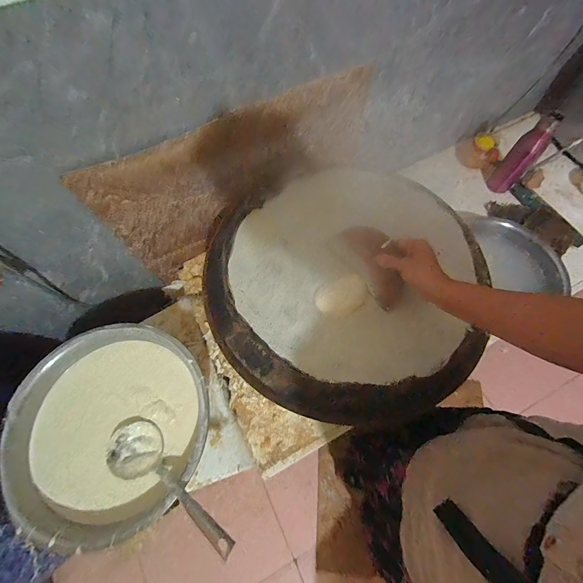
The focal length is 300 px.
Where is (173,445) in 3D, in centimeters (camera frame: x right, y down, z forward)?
(-25.2, 32.9, 63.2)

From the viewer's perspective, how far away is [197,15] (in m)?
0.434

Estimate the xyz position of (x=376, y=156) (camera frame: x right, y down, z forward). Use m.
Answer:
(0.277, -0.438, 0.966)

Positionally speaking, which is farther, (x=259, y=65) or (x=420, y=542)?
(x=259, y=65)

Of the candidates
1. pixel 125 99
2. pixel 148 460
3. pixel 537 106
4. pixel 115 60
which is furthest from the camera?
pixel 537 106

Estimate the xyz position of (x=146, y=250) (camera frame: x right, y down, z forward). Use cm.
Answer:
(-39.4, -11.3, 81.0)

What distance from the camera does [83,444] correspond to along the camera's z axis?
2.142 ft

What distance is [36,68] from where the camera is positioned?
1.324ft

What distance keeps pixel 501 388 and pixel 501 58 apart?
1169 mm

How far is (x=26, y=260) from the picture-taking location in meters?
0.669

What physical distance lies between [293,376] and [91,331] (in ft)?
1.686

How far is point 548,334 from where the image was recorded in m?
0.370

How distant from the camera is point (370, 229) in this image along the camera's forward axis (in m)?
0.558

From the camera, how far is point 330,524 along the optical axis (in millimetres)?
1096

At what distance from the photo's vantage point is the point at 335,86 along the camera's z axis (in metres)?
0.649

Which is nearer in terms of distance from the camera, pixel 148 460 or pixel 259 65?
pixel 259 65

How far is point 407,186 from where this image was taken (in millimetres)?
654

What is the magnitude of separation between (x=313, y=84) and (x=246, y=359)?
57.7 cm

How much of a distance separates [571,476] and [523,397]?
1046mm

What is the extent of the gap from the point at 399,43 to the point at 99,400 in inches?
41.18

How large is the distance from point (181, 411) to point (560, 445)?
0.662 metres

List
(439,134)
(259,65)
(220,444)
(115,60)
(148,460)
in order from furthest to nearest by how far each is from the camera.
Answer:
(439,134) > (220,444) > (148,460) > (259,65) > (115,60)

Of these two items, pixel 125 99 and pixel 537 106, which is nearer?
pixel 125 99
